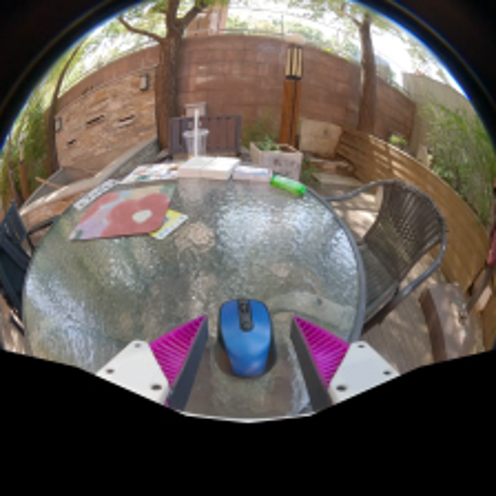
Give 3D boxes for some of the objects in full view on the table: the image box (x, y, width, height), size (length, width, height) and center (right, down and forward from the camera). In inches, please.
blue computer mouse: [217, 299, 58, 80]; [3.2, 2.1, 1.4]; [-0.1, 3.6, 7.1] in

